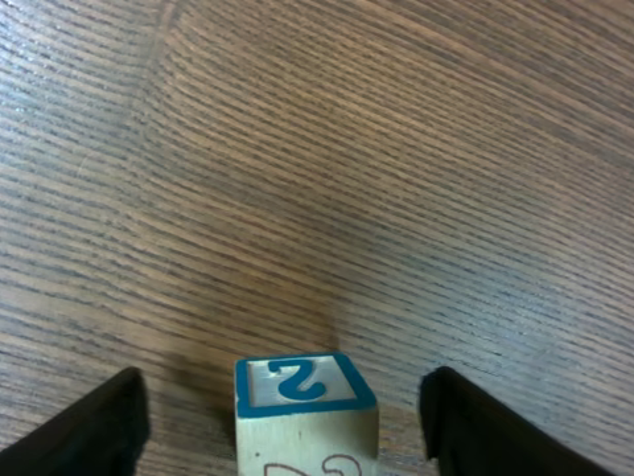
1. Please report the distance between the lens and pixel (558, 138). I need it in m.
It's 0.125 metres away.
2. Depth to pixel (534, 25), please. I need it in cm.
I'd estimate 12.0 centimetres.
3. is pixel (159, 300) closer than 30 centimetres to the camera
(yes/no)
yes
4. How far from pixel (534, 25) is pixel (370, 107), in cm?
5.2 centimetres
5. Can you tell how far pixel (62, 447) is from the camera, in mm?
Looks like 60 millimetres.
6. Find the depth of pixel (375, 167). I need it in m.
Roughly 0.114 metres from the viewpoint.
